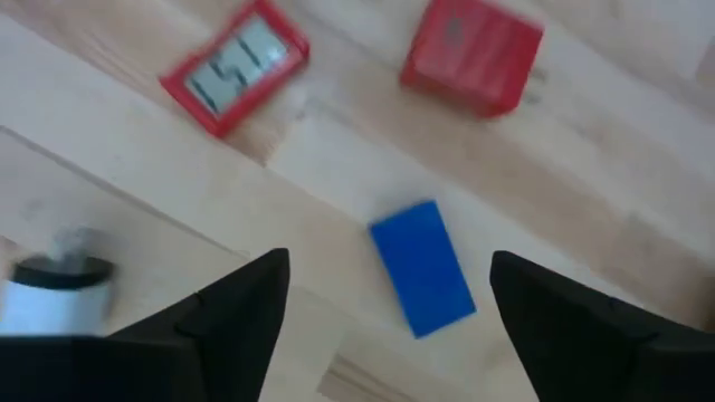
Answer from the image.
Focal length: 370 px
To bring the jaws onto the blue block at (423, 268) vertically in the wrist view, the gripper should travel 3 centimetres down.
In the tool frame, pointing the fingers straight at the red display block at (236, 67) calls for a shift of 6 centimetres to the left and 6 centimetres up.
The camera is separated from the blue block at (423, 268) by 17 centimetres.
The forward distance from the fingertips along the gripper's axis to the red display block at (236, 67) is 8 centimetres.
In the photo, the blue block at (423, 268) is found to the right of the gripper.
